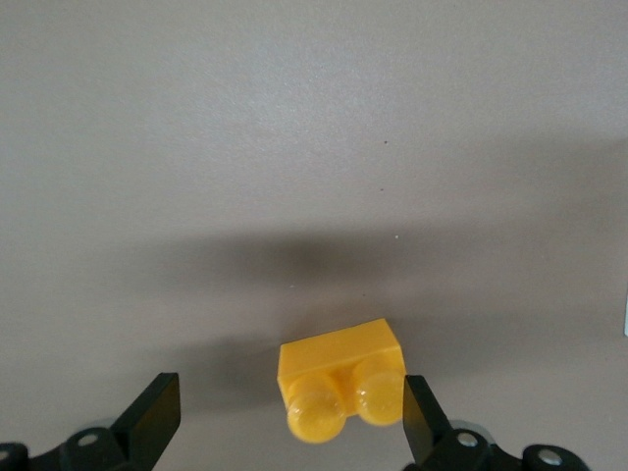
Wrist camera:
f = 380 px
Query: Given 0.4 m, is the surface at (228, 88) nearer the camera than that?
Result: Yes
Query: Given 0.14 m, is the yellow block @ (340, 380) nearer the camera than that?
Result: No
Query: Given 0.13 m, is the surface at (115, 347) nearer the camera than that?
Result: No
